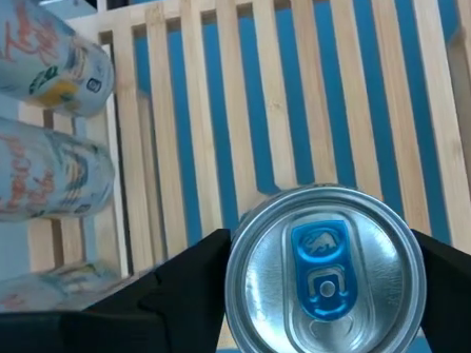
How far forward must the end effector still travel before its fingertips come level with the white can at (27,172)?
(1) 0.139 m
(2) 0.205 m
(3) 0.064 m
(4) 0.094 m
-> 3
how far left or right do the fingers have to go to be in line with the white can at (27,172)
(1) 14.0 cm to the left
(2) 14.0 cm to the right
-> 1
